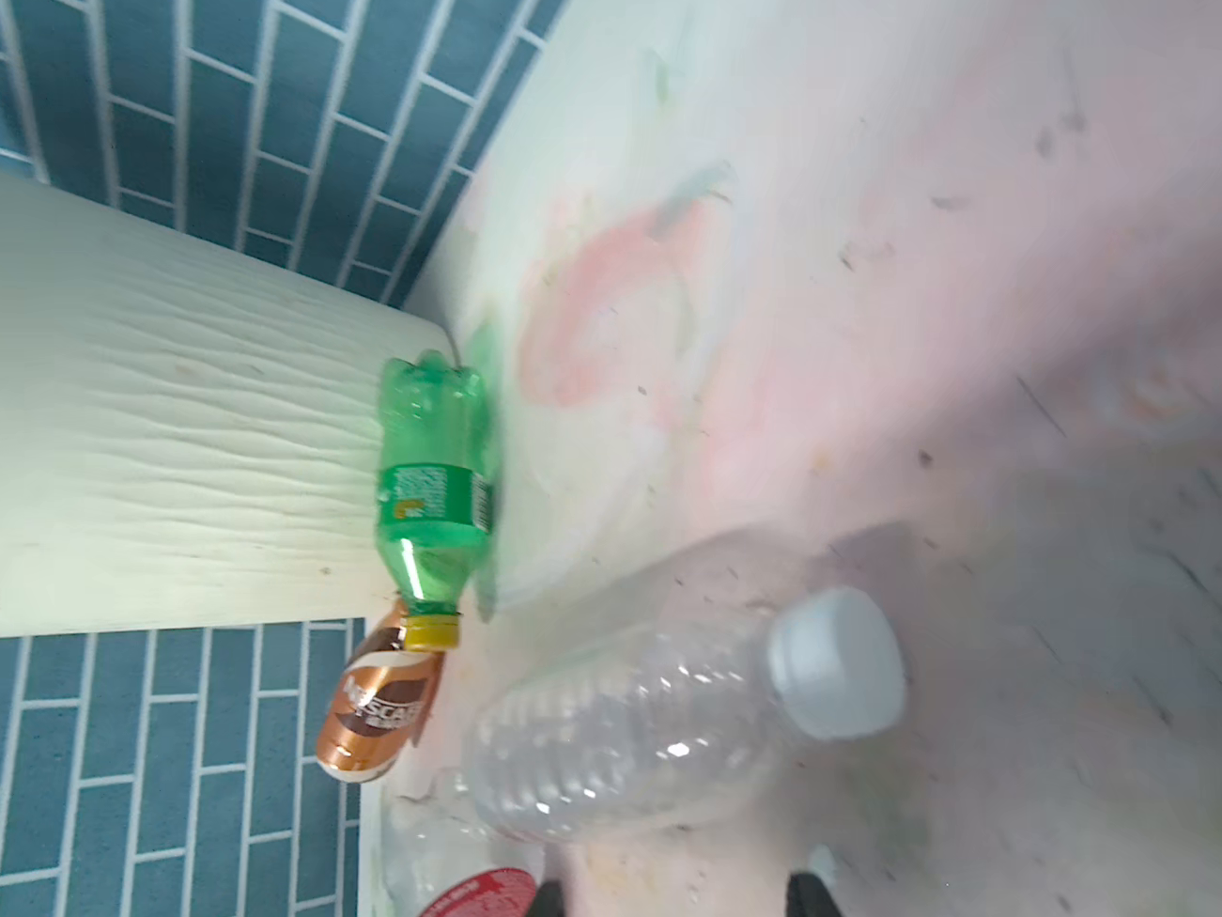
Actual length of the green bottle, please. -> 6.4 inches
